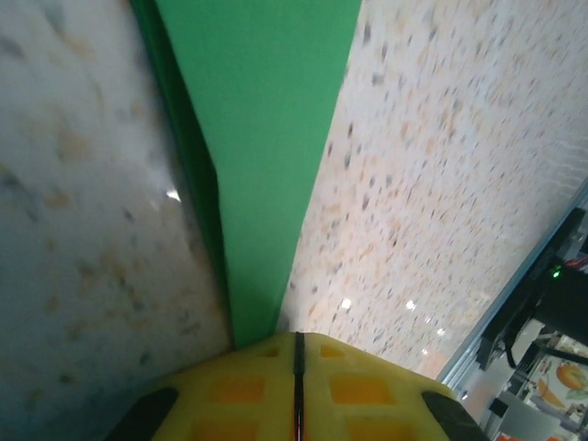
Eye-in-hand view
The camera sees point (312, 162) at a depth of 7.3 cm.
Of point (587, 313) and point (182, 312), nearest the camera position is point (182, 312).
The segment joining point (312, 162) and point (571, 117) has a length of 21.4 cm.
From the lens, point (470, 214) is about 15.4 cm away.
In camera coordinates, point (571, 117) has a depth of 20.7 cm.
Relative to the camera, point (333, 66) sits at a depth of 6.6 cm.
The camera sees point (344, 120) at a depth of 7.4 cm.
